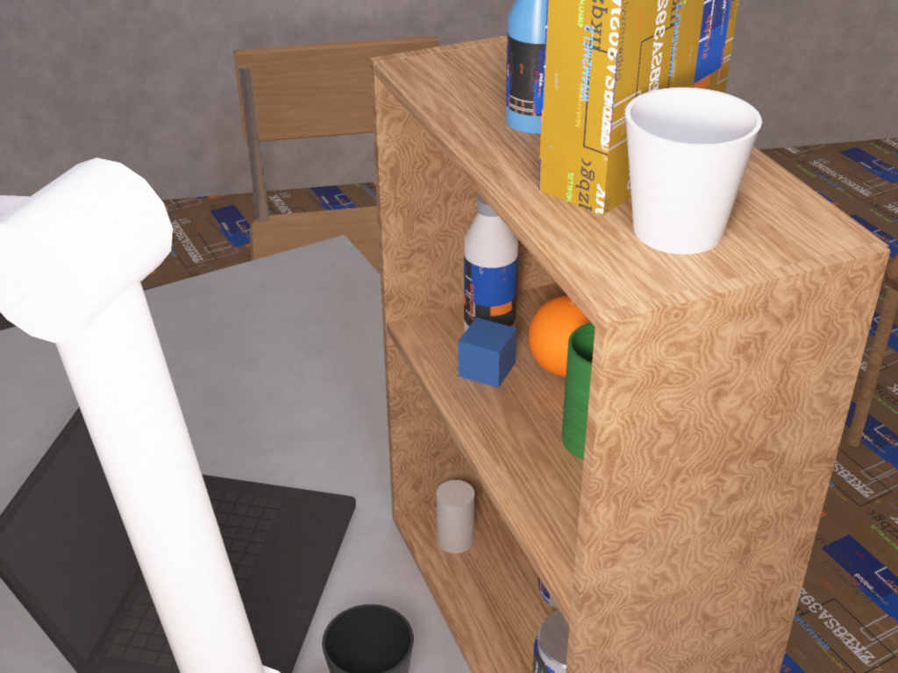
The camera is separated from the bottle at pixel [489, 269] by 1.13 m.
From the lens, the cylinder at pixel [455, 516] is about 1.30 m away.
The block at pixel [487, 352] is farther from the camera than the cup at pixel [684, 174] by 0.37 m.
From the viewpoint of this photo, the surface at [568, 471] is 1.03 m away.
